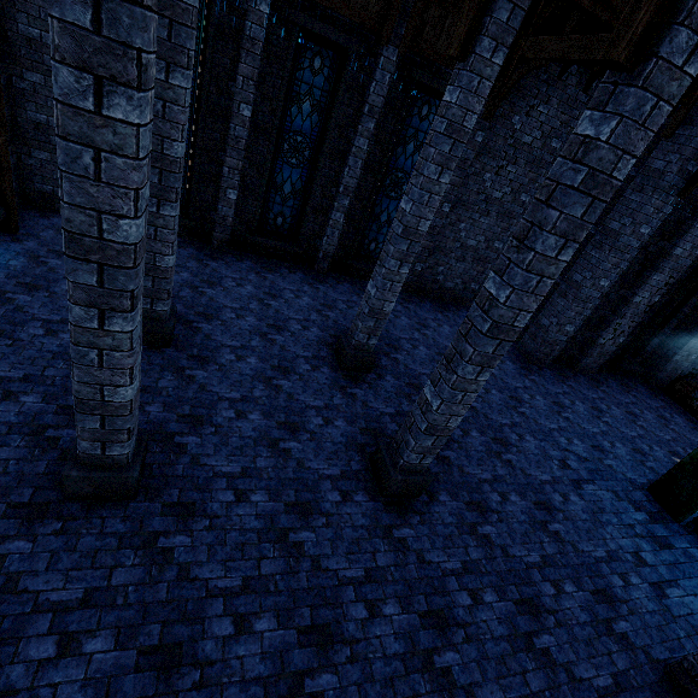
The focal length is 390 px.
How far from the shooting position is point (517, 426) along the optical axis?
8722 millimetres

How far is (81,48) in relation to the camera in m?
2.27

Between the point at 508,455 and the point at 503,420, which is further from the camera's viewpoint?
the point at 503,420

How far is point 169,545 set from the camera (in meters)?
4.25

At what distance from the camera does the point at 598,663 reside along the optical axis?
15.7 feet

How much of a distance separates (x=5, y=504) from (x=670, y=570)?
388 inches

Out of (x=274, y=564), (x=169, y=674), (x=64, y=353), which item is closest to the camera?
(x=169, y=674)

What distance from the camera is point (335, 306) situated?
10.5 metres

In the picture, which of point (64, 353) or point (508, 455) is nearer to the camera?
point (64, 353)

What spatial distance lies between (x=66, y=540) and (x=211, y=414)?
2.40m

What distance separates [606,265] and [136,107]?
11177 millimetres

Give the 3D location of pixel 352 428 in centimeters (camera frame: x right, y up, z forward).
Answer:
(6, -143, 682)

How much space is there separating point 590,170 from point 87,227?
4.16 m

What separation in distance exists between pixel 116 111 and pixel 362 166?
351 inches

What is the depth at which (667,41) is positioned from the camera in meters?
3.03

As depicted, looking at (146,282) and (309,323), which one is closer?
(146,282)

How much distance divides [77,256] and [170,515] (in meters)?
3.14

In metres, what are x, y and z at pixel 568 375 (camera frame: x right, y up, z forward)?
(6.90, -0.85, 12.13)

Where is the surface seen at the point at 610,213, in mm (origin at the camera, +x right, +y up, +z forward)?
(6814, 3501, 10183)

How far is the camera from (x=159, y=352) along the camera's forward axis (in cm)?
675

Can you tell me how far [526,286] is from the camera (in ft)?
13.4

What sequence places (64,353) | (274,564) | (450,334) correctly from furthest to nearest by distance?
(450,334) > (64,353) > (274,564)

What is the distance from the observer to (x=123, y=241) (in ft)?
9.55
